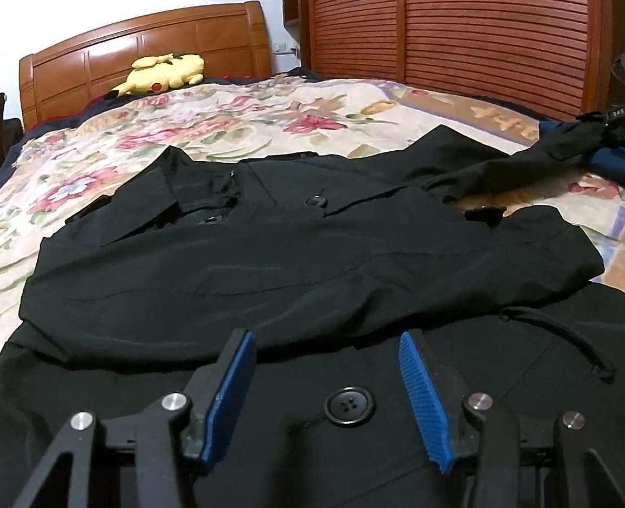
**Question:** Camera distance of the spot at pixel column 584, row 281, in inches?
**Answer:** around 7.2 inches

**Question:** Give an estimate of the distance between the spot at pixel column 334, row 440 and the spot at pixel column 584, row 281. Report lengths in inches.
**Answer:** around 8.1 inches

**Question:** Let me know the depth of the spot at pixel column 199, row 278. Report lengths in inches.
**Answer:** around 9.8 inches

**Question:** How far is the spot at pixel column 199, row 278 from the spot at pixel column 448, row 307, in inches?
**Answer:** around 7.1 inches

**Question:** Depth check: is the spot at pixel column 549, row 240 in front of the spot at pixel column 195, row 71 from the camera's point of view?
**Answer:** yes

**Question:** Along the viewing direction, how far away is the spot at pixel column 448, row 307, in inches?
**Answer:** around 7.3 inches

**Question:** I'd like to know the distance between the spot at pixel column 195, row 71 and the spot at pixel column 549, row 240. Report lengths in inches.
**Answer:** around 64.8 inches

